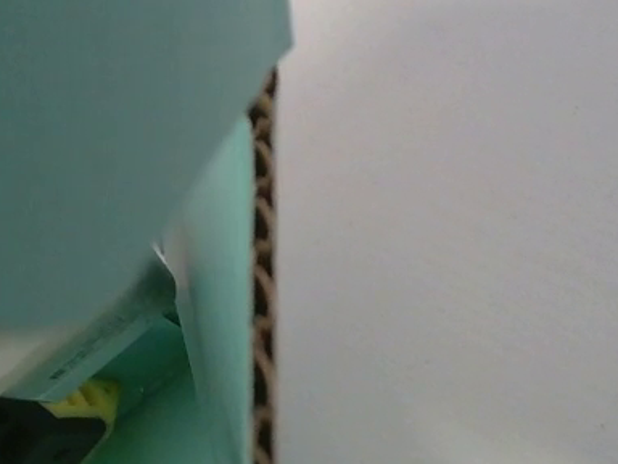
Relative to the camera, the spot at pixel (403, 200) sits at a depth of 23.1 centimeters.
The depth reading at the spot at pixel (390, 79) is 25.5 centimeters.
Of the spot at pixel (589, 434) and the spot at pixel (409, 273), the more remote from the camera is the spot at pixel (409, 273).
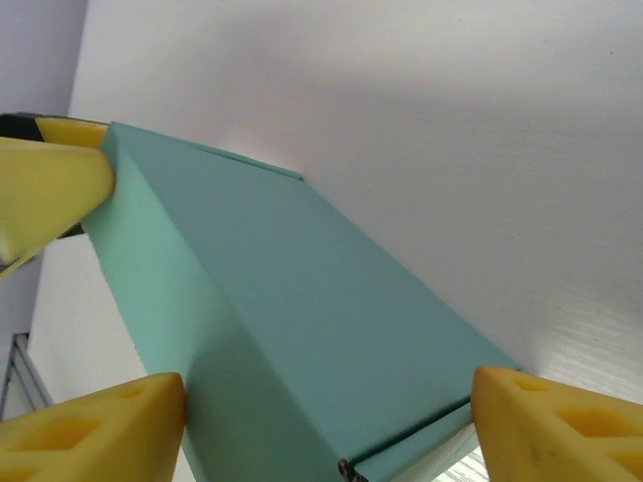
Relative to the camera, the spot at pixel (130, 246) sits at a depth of 12.7 centimeters.
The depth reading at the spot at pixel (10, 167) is 10.5 centimeters.
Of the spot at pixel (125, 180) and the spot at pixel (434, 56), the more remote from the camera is the spot at pixel (434, 56).
